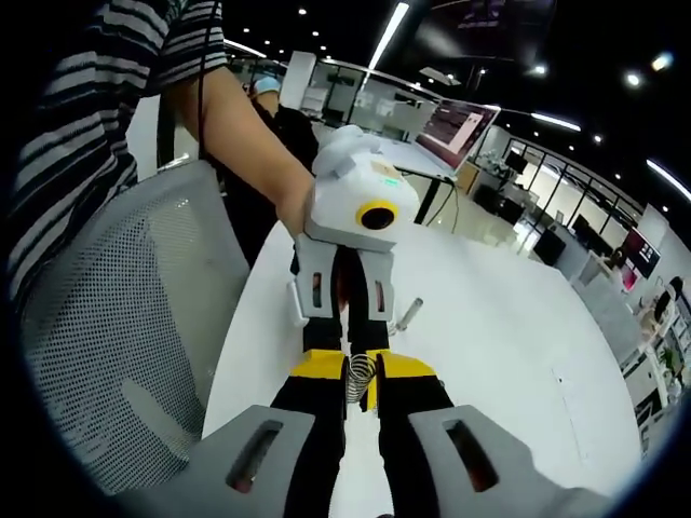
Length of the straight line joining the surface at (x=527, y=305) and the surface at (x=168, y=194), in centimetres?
71.8 centimetres
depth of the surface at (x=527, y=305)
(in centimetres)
45.6 centimetres
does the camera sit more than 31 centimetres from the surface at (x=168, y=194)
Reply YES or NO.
NO
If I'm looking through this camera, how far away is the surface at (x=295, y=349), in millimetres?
242 millimetres
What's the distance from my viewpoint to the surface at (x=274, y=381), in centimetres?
20.2 centimetres
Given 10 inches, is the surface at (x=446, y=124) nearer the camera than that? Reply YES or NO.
NO
